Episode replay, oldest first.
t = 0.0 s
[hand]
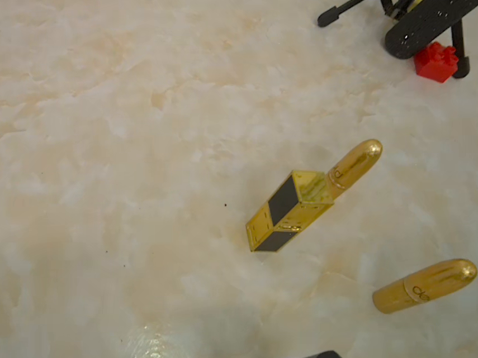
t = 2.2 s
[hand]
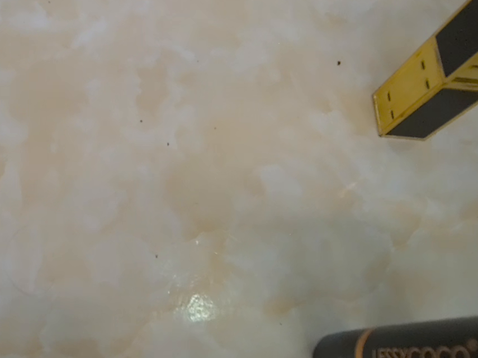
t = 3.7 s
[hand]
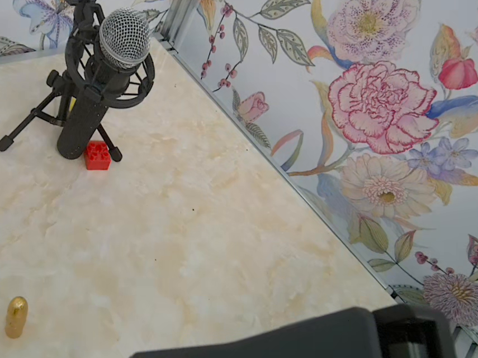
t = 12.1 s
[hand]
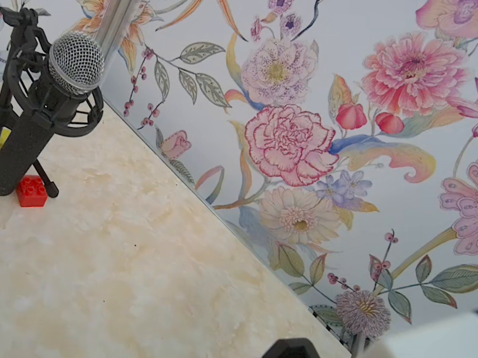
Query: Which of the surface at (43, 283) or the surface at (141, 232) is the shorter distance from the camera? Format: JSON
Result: {"result": "surface at (43, 283)"}
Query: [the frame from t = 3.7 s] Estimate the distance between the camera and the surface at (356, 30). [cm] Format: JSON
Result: {"result_cm": 68.5}
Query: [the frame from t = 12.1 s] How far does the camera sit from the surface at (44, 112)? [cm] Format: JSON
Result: {"result_cm": 31.3}
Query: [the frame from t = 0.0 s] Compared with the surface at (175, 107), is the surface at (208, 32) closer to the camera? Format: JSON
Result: {"result": false}
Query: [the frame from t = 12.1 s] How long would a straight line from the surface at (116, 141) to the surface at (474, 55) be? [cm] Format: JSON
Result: {"result_cm": 53.2}
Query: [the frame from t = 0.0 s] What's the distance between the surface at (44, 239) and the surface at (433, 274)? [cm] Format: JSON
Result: {"result_cm": 26.2}
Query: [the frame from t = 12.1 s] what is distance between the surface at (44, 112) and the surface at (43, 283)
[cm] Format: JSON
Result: {"result_cm": 18.8}
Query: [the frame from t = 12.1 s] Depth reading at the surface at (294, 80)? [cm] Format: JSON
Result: {"result_cm": 70.3}
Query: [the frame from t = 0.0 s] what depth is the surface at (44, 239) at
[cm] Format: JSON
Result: {"result_cm": 24.4}
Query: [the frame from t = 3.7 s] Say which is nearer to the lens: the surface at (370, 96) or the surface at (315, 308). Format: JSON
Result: {"result": "surface at (315, 308)"}
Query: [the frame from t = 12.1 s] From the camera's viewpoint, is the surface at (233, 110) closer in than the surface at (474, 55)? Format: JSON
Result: {"result": false}
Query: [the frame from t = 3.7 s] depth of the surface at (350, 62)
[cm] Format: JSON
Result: {"result_cm": 70.3}
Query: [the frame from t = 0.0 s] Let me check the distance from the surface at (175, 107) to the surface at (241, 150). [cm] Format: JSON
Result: {"result_cm": 7.1}
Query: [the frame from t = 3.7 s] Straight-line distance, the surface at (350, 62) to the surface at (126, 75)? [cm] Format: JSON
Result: {"result_cm": 43.5}
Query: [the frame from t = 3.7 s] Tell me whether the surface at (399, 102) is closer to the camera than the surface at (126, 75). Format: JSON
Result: {"result": false}
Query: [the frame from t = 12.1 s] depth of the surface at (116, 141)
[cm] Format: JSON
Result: {"result_cm": 67.0}
